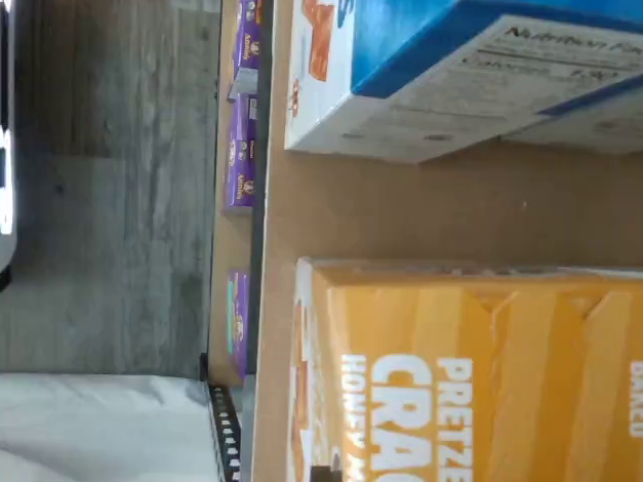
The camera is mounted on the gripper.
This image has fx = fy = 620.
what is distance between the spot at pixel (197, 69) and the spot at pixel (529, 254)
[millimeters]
Straight line: 806mm.
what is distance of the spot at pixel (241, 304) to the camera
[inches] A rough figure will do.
About 31in.
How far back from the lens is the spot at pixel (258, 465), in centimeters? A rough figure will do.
It's roughly 32cm from the lens.
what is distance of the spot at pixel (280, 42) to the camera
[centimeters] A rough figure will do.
It's roughly 32cm from the lens.
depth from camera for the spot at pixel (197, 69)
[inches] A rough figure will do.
Its depth is about 40in.
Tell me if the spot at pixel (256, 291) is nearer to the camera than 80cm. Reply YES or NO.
YES
